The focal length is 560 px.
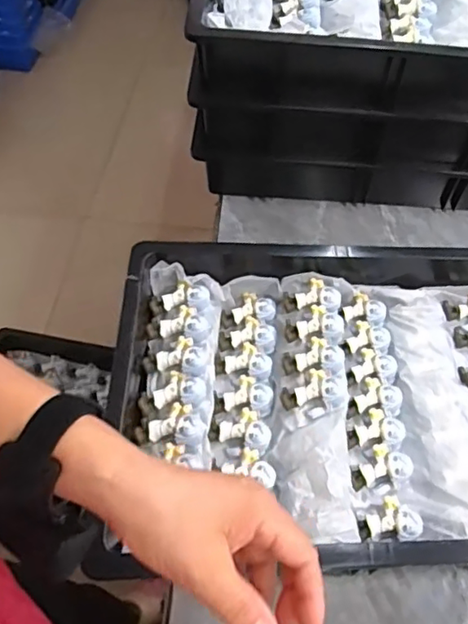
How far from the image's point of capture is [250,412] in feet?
1.89

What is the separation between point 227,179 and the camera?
748 millimetres

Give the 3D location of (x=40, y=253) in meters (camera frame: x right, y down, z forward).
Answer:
(-0.710, -0.226, 2.168)

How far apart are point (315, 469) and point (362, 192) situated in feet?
1.28

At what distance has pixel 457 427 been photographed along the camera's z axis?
0.57 metres

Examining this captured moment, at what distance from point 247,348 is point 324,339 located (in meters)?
0.08

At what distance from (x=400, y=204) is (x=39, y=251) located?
168.7cm

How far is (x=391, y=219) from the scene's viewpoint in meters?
0.77

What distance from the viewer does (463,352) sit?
2.068 feet

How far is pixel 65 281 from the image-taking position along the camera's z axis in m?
2.22

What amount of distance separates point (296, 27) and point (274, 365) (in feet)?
1.20

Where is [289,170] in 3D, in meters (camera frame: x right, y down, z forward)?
(0.072, -0.184, 0.715)

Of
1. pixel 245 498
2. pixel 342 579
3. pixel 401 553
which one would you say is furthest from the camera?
pixel 342 579

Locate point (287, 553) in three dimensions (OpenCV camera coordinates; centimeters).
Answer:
(3.0, 12.8, 32.1)

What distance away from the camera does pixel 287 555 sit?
32.1cm

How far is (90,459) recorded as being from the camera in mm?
314

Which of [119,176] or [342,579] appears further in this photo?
[119,176]

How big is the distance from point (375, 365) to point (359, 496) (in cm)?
13.1

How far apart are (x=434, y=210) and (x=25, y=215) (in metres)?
1.70

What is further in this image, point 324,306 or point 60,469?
point 324,306

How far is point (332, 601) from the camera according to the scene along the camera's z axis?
1.671 ft

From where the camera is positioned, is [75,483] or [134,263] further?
[134,263]

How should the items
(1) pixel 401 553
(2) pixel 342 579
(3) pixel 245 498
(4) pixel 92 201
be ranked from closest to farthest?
(3) pixel 245 498 < (1) pixel 401 553 < (2) pixel 342 579 < (4) pixel 92 201
